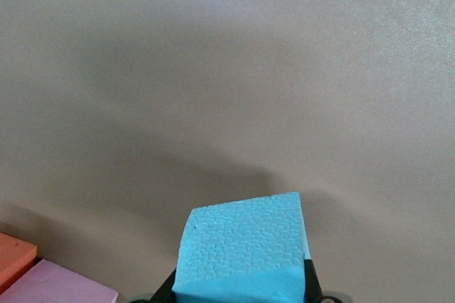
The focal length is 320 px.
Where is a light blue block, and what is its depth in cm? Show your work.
Pixel: (240, 286)
Opposite edges: (176, 273), (304, 273)
Span in the image = 304 - 176 = 128 px
Real span ≈ 4.8 cm
Distance = focal length · real span / span in the image = 320 · 4.8 / 128 = 12.0 cm
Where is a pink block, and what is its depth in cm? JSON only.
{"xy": [50, 288], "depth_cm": 22.7}
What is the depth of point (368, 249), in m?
0.213
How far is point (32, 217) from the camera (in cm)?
22.9
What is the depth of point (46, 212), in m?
0.227
